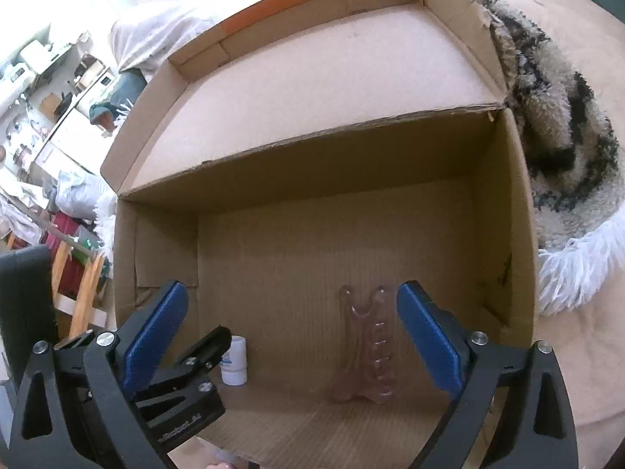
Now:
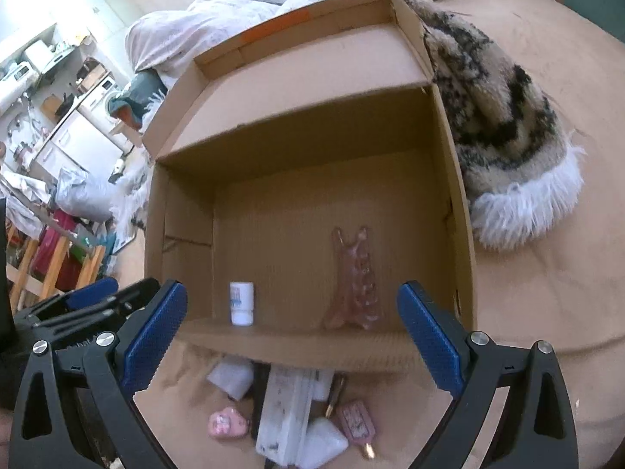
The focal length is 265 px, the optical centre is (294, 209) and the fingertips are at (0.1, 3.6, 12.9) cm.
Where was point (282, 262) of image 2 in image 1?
[278, 318]
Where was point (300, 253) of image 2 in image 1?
[300, 310]
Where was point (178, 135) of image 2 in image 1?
[143, 163]
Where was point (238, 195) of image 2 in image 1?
[225, 229]
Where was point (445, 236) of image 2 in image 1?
[479, 306]
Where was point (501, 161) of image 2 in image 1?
[552, 196]
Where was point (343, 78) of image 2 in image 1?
[362, 88]
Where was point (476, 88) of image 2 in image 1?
[534, 101]
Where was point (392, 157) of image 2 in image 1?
[418, 191]
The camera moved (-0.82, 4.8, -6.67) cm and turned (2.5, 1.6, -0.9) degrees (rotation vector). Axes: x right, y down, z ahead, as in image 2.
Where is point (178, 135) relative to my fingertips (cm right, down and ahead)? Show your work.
Match in image 1: (143, 163)
Lens distortion: too large to triangulate
Estimated depth ~ 26.8 cm
Right of the camera ~ -12.9 cm
Down from the camera ~ -8.2 cm
From the fingertips = (right, down, depth) - fingertips = (-12.9, -8.2, 26.8) - (0.1, 3.6, 12.9) = (-13.0, -11.8, 13.9) cm
Between the fingers? no
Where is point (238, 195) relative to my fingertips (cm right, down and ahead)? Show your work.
Match in image 1: (225, 229)
Lens distortion: small
Without the rotation = (225, 229) rotated by (-2.5, -1.6, 0.9) degrees = (216, 240)
Parallax in y = 240 - 195 = 45 px
Pixels from centre = 240 - 209 = 31 px
Depth = (focal length * move down - pixels from centre * move ahead) / parallax = (265 * 4.8 - 31 * (-6.67)) / 45 = (1272 - (-206.77)) / 45 = 1478.77 / 45 = 32.9 cm
Right of the camera ~ -7.1 cm
Down from the camera ~ -1.8 cm
From the fingertips = (right, down, depth) - fingertips = (-7.1, -1.8, 32.9) - (0.1, 3.6, 12.9) = (-7.2, -5.4, 20.0) cm
Between the fingers? no
